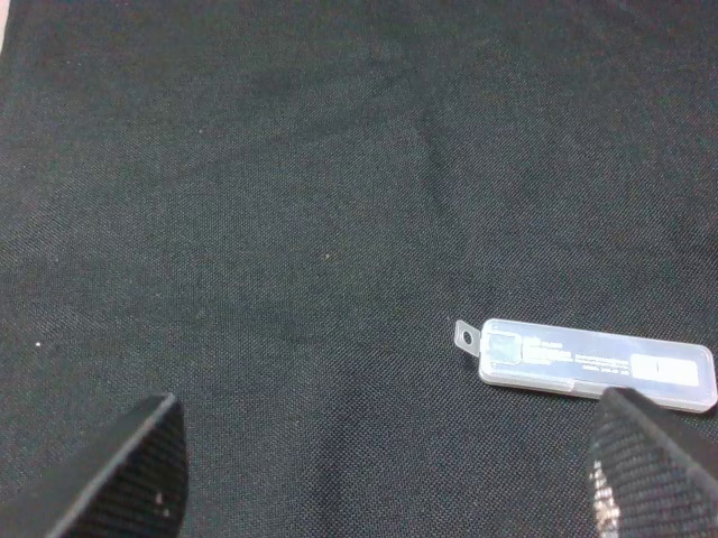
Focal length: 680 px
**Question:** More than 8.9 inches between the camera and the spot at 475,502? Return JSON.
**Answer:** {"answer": true}

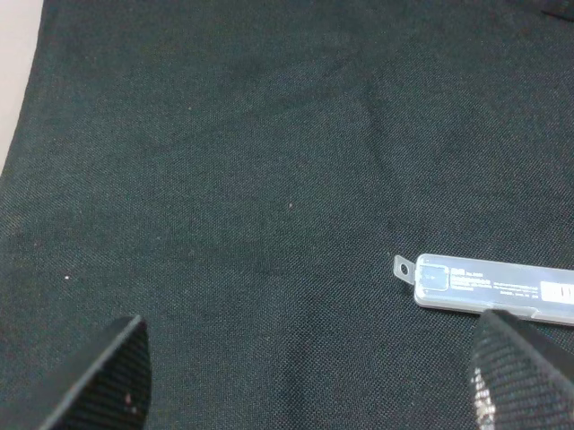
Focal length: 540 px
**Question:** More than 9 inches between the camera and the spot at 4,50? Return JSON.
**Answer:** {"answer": true}

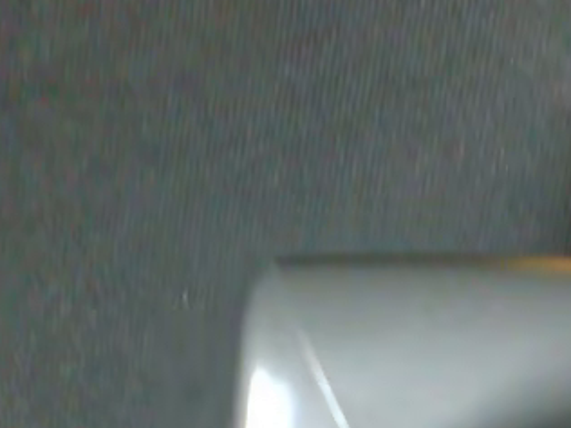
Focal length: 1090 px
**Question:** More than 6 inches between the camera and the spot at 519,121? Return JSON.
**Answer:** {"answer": true}

